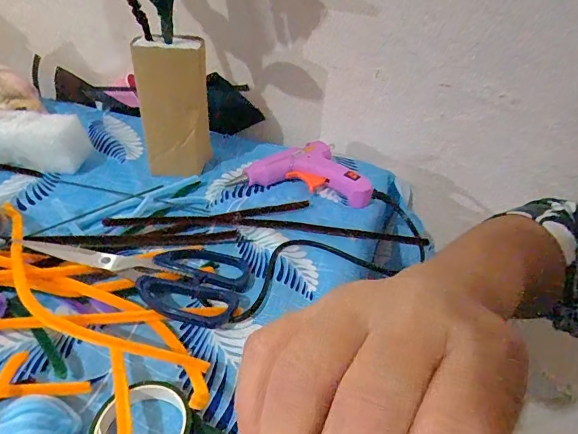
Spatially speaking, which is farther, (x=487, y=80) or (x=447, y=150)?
(x=447, y=150)

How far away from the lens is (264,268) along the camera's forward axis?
0.334 meters

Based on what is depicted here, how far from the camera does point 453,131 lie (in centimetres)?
44.9

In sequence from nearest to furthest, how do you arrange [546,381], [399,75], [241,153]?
[399,75]
[241,153]
[546,381]

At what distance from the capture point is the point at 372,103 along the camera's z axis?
476mm

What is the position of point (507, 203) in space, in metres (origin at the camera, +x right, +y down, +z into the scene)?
(0.247, -0.015, 0.466)

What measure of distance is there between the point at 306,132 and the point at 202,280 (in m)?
0.284

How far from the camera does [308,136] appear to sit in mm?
532

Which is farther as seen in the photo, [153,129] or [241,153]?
[241,153]

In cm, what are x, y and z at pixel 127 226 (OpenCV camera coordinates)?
(-13.9, 0.8, 35.0)

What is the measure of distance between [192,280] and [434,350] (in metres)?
0.230

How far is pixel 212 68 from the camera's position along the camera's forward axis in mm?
532

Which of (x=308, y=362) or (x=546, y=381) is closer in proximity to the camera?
(x=308, y=362)

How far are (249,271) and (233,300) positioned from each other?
3.5cm

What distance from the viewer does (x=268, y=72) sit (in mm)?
503

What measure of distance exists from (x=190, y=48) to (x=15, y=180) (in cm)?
23.7

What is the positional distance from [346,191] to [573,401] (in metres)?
0.487

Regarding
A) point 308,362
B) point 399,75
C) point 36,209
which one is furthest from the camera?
point 399,75

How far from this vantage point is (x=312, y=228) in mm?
374

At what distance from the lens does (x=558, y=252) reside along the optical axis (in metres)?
0.265

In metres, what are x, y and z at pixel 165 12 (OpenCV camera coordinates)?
(-0.111, -0.185, 0.371)

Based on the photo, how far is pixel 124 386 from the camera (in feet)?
0.757

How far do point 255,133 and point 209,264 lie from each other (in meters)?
0.263
